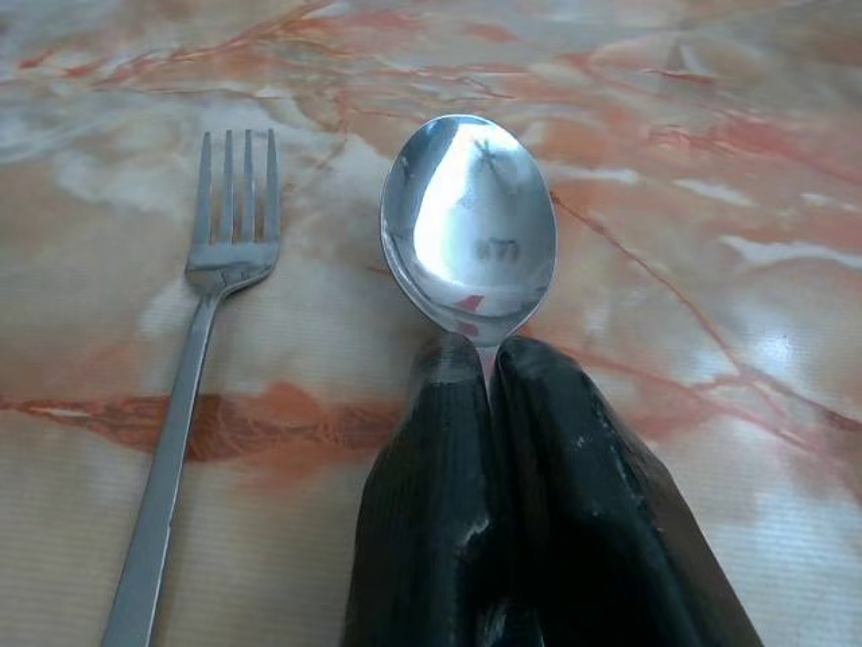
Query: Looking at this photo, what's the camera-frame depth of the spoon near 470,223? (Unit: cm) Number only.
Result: 12.9
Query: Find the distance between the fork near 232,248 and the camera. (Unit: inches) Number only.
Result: 5.6
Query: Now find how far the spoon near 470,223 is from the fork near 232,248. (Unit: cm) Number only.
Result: 6.4
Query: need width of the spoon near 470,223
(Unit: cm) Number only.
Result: 4.8
